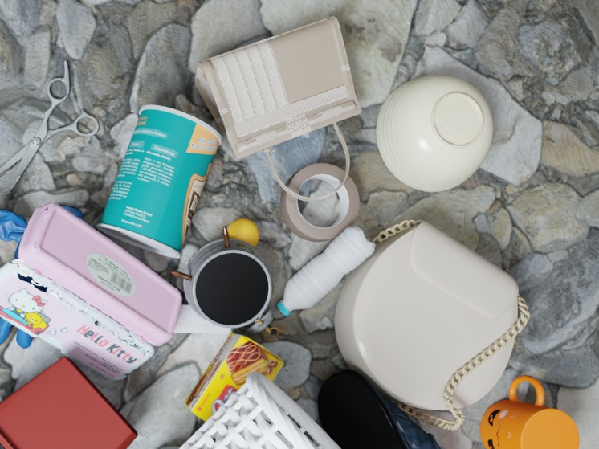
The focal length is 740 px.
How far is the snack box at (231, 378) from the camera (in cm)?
85.5
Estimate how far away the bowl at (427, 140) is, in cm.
91.9
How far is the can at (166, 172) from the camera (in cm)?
83.8
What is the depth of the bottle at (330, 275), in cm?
89.0
